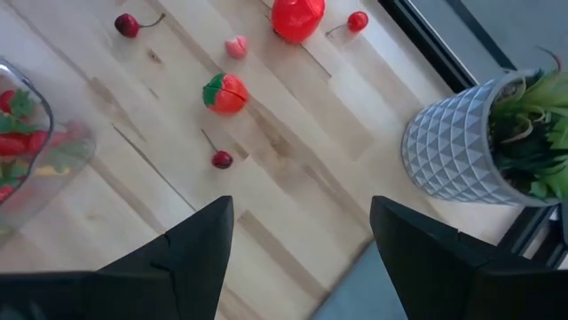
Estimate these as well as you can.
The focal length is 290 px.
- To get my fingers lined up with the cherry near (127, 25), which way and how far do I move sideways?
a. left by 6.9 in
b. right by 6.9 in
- a
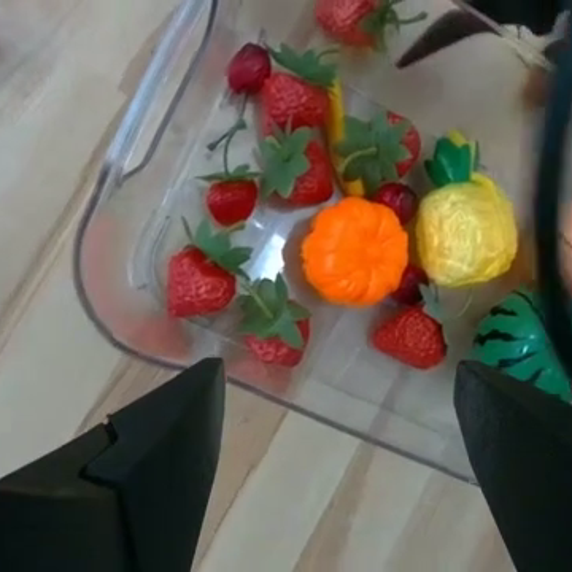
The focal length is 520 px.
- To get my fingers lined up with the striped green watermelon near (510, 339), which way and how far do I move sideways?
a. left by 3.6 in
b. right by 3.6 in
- b
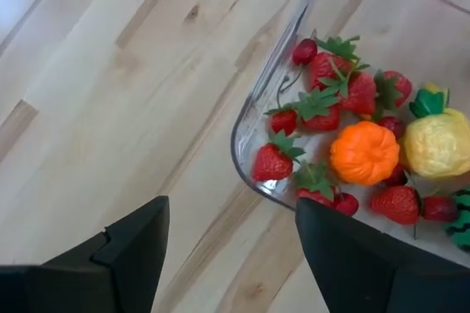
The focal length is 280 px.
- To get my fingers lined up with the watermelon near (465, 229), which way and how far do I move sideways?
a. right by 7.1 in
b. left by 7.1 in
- a
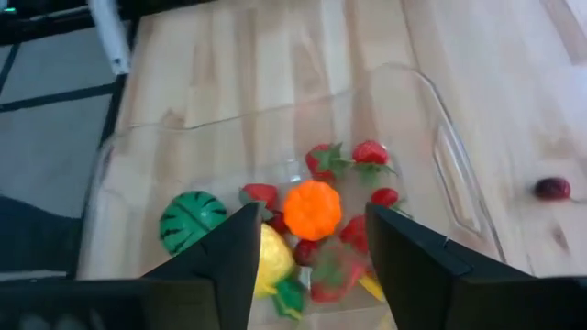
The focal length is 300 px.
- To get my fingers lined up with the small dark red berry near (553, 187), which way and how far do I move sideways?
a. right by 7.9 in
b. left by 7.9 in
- a
